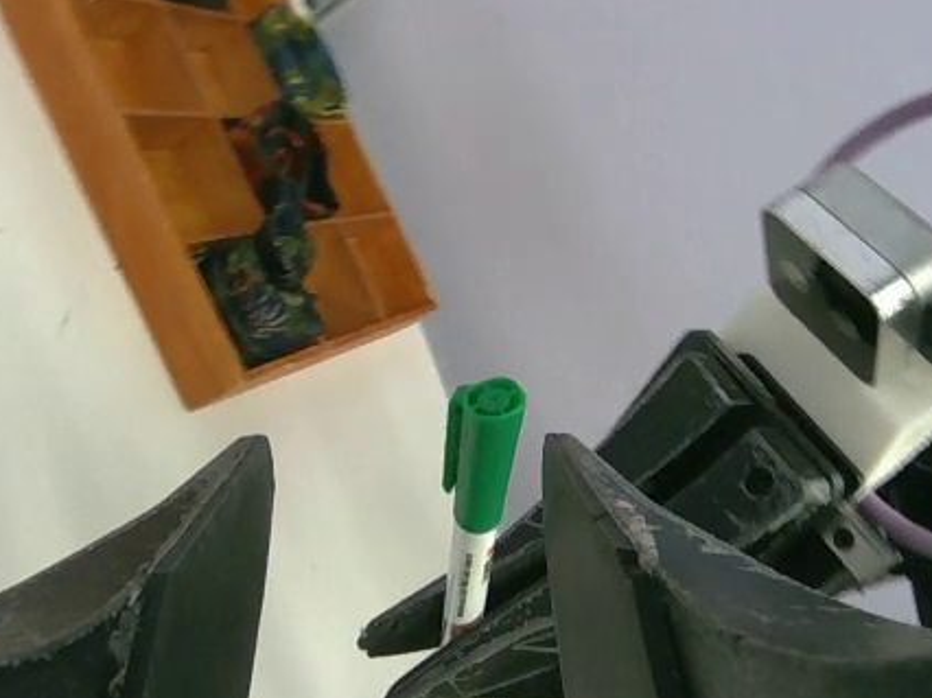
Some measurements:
1. I want to know the distance between the gripper fingertips and the green cap. I need it in cm.
2.1 cm in a straight line.
